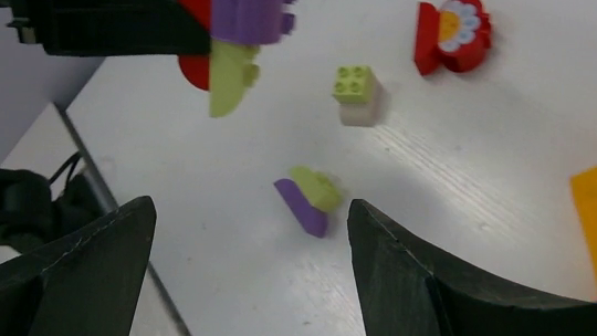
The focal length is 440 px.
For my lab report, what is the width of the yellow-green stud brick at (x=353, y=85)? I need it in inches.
around 1.5 inches
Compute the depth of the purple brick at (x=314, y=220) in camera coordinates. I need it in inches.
around 15.8 inches
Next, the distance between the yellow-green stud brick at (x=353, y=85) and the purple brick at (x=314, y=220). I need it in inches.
around 5.2 inches
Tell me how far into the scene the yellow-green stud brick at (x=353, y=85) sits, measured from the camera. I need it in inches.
around 16.2 inches
